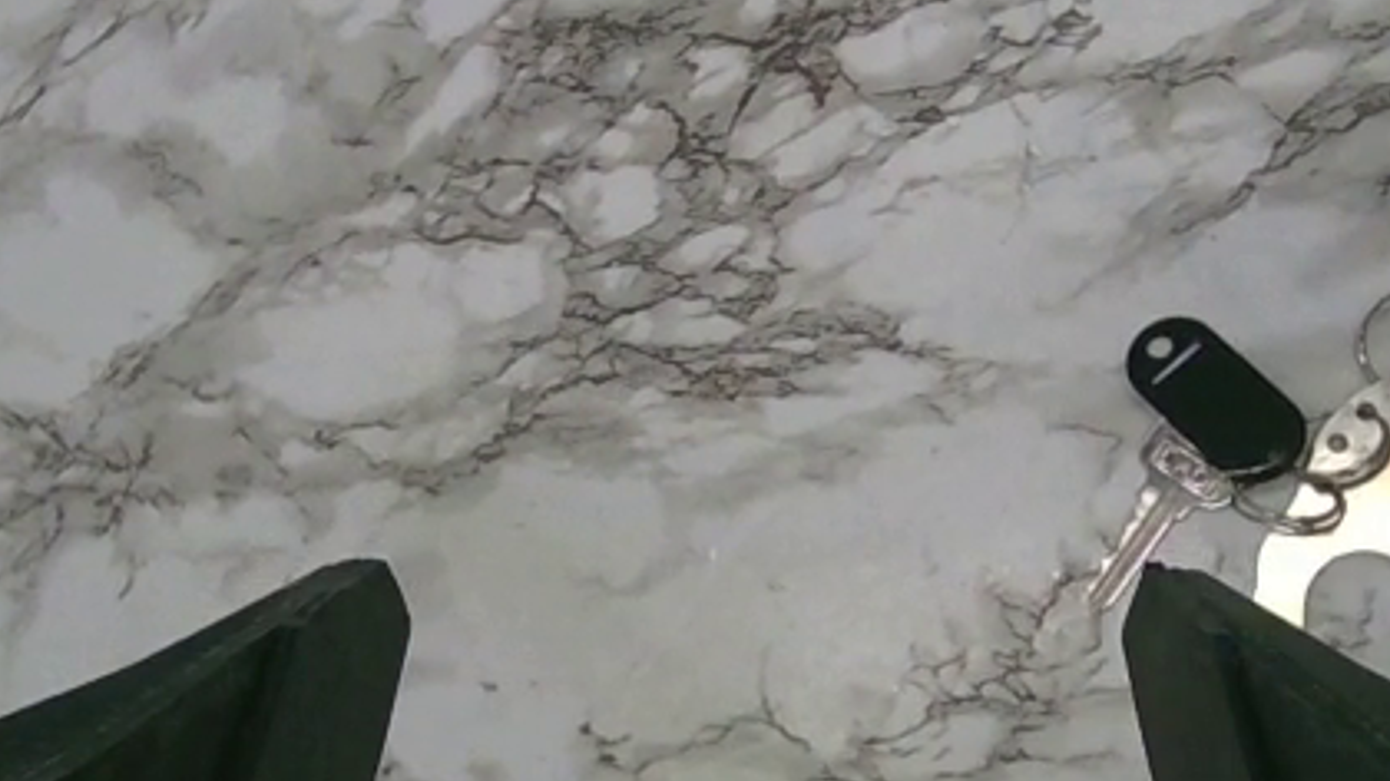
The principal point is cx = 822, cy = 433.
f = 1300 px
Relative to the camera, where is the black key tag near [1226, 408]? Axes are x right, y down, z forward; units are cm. [9.0, -0.5, 28.8]
